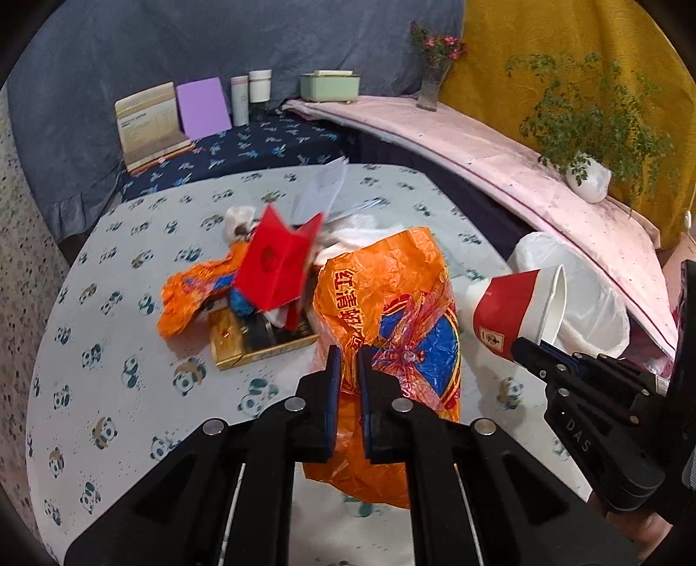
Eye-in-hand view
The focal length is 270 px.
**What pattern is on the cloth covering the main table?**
It has a repeating print of small cartoon pandas.

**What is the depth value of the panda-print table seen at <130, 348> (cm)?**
19.5 cm.

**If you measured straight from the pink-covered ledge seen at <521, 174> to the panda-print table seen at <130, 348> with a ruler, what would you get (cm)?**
81.3 cm.

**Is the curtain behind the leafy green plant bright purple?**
No, the curtain behind that plant is mustard yellow.

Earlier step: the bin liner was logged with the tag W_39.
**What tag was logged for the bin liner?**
W_39

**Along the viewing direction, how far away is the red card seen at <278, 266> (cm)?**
20.5 cm.

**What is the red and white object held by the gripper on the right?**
It is a paper cup.

